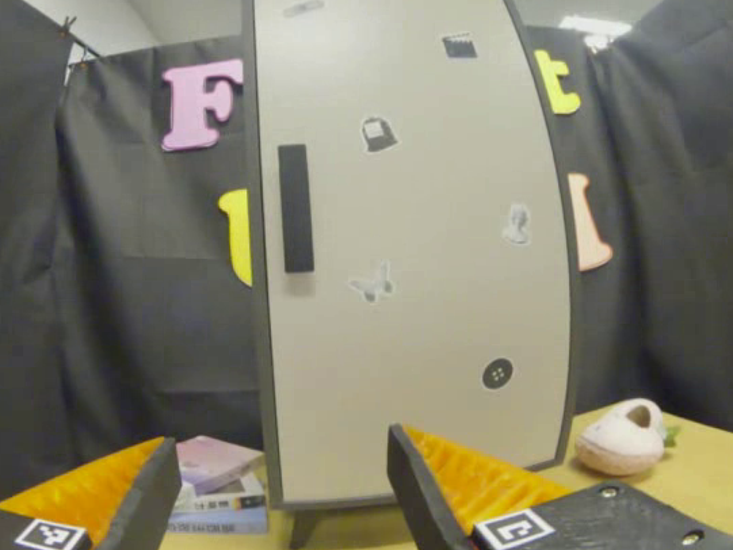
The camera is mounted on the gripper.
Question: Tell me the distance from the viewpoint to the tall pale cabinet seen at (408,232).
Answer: Around 455 millimeters

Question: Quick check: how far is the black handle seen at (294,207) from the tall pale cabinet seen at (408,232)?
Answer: Around 123 millimeters

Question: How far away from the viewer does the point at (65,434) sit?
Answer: Around 899 millimeters

